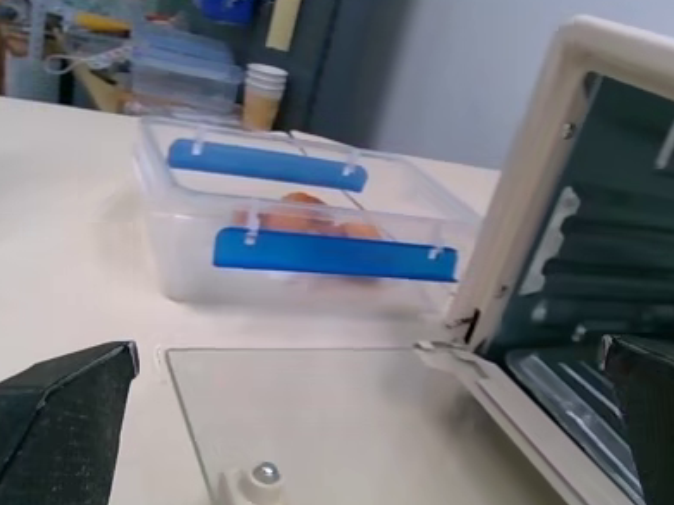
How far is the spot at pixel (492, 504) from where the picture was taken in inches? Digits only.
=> 11.1
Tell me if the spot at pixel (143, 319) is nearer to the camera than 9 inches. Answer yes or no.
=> No
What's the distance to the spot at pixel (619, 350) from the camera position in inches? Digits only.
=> 3.8
